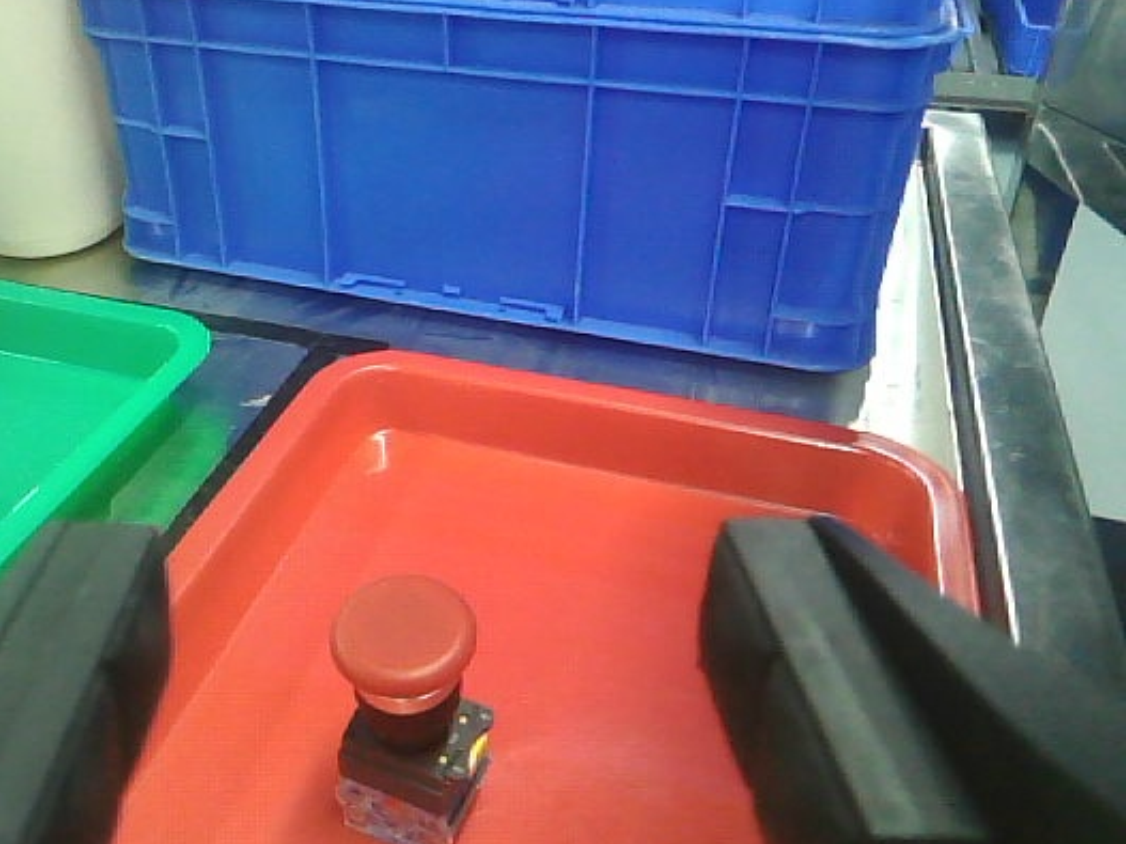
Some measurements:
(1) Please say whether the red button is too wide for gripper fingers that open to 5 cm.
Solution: No.
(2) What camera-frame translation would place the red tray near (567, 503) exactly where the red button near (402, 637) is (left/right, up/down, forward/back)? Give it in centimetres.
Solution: 6 cm to the left / 1 cm down / 16 cm back.
